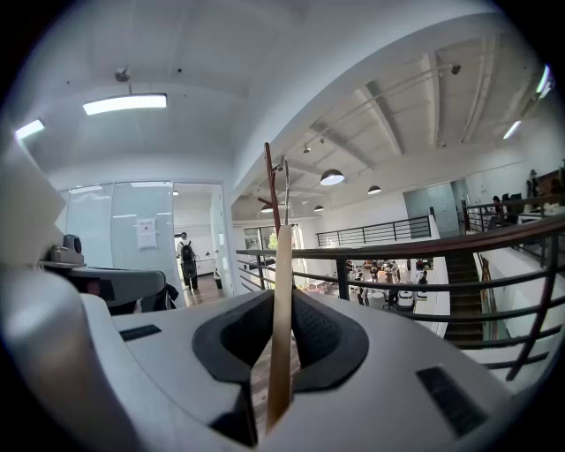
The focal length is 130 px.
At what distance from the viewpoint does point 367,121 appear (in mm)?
2601

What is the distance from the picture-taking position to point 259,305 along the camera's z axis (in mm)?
78

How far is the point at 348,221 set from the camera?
6.139 m

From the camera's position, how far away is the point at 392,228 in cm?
465.0

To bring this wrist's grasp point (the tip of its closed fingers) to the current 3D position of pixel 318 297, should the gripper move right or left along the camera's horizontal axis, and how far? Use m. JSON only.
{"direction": "right", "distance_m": 0.032}

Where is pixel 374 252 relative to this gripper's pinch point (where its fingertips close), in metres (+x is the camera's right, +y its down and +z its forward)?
(0.520, 0.101, 0.562)

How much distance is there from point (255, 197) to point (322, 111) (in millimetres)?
5249

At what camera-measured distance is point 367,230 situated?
547.1cm

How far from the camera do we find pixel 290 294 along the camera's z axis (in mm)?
94

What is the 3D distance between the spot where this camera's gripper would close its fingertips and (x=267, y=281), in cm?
181.1

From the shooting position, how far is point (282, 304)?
0.302 ft

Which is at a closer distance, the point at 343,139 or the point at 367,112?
the point at 367,112

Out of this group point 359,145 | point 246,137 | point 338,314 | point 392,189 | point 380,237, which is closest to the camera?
point 338,314

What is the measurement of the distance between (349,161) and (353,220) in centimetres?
281.5

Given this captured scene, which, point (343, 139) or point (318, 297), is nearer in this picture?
point (318, 297)

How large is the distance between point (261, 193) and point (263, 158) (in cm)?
421.2

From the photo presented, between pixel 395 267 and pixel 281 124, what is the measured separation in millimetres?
6474

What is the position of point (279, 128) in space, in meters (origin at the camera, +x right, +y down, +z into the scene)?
(-0.054, -1.004, 1.208)

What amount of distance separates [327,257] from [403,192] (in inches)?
217.89

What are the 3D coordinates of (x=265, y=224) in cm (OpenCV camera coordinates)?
(-92.8, -1.5, 633.5)

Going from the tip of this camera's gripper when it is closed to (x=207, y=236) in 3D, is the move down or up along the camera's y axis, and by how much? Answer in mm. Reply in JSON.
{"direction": "down", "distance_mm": 319}

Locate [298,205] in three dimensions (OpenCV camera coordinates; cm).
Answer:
(67.7, -94.2, 628.1)

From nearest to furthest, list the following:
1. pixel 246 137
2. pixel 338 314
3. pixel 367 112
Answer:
pixel 338 314
pixel 246 137
pixel 367 112

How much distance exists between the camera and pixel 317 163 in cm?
436.7

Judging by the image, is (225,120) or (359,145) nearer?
(225,120)

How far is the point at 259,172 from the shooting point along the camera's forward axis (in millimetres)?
1960

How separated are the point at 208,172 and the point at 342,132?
3.500 metres
